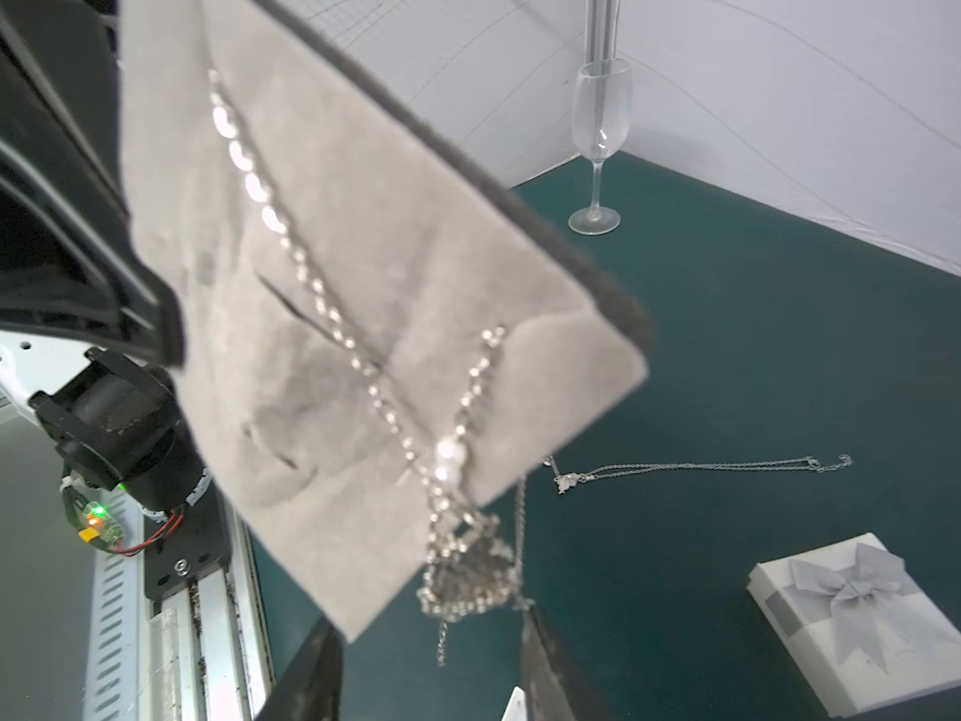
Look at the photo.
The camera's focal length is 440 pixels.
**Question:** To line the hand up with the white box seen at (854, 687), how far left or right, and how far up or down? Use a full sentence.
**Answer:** To line the gripper up with the white box seen at (854, 687), it should move 22.5 cm to the right and 14.8 cm down.

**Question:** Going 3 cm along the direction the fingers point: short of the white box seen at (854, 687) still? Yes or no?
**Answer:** Yes.

